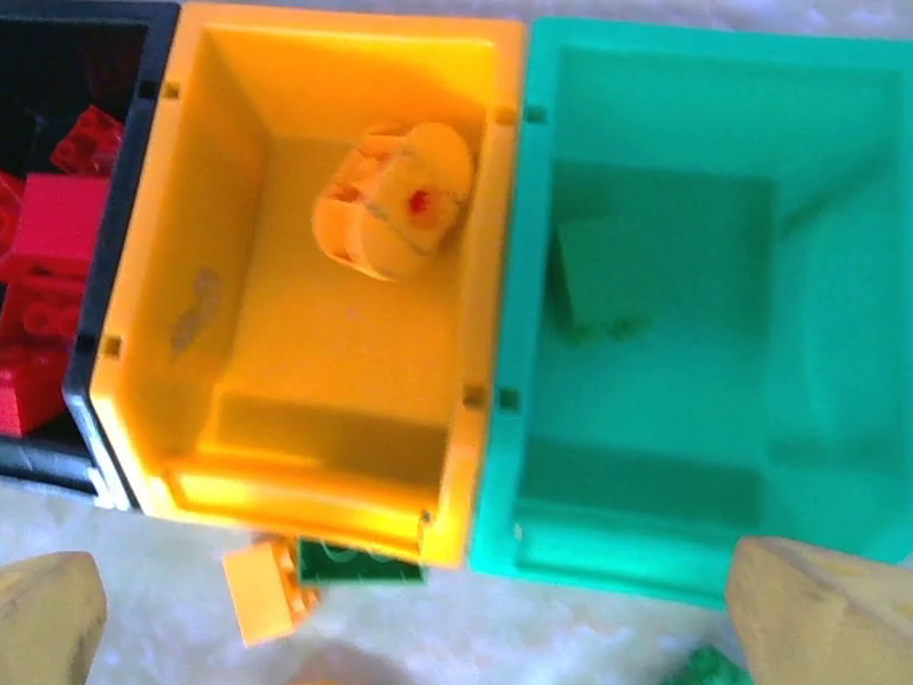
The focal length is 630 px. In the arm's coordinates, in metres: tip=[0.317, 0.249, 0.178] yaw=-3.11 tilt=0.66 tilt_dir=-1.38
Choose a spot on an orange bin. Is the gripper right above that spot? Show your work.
Orange bin: at (280, 392)
Where the gripper would land: (457, 518)
Offset right in the image: about -0.076 m
Offset up in the image: about 0.048 m
Image right, in the arm's axes = (cos(yaw), sin(yaw)) = (cos(-3.11), sin(-3.11)) = (-1.000, -0.032)
Image up, in the arm's axes = (-sin(yaw), cos(yaw)) = (0.032, -1.000)
Move = offset right * image right + offset up * image up = -0.076 * (-1.000, -0.032) + 0.048 * (0.032, -1.000) = (0.078, -0.046) m
New position = tip + move = (0.317, 0.249) + (0.078, -0.046) = (0.395, 0.203) m
Length of the move = sqrt(0.078^2 + (-0.046)^2) = 0.091 m
Lined up (within 0.02 m)? 0.091 >= 0.02, so no
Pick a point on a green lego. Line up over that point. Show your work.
Green lego: at (324, 563)
Where the gripper would land: (457, 518)
Offset right in the image: about -0.054 m
Offset up in the image: about -0.018 m
Image right, in the arm's axes = (cos(yaw), sin(yaw)) = (cos(-3.11), sin(-3.11)) = (-1.000, -0.032)
Image up, in the arm's axes = (-sin(yaw), cos(yaw)) = (0.032, -1.000)
Move = offset right * image right + offset up * image up = -0.054 * (-1.000, -0.032) + (-0.018) * (0.032, -1.000) = (0.053, 0.020) m
New position = tip + move = (0.317, 0.249) + (0.053, 0.020) = (0.370, 0.269) m
Length of the move = sqrt(0.053^2 + 0.020^2) = 0.057 m
Lined up already (within 0.02 m)? 0.057 >= 0.02, so no
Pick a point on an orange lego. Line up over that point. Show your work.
Orange lego: at (271, 603)
Where the gripper would land: (457, 518)
Offset right in the image: about -0.070 m
Offset up in the image: about -0.030 m
Image right, in the arm's axes = (cos(yaw), sin(yaw)) = (cos(-3.11), sin(-3.11)) = (-1.000, -0.032)
Image up, in the arm's axes = (-sin(yaw), cos(yaw)) = (0.032, -1.000)
Move = offset right * image right + offset up * image up = -0.070 * (-1.000, -0.032) + (-0.030) * (0.032, -1.000) = (0.069, 0.032) m
New position = tip + move = (0.317, 0.249) + (0.069, 0.032) = (0.386, 0.281) m
Length of the move = sqrt(0.069^2 + 0.032^2) = 0.076 m
Lined up already (within 0.02 m)? 0.076 >= 0.02, so no
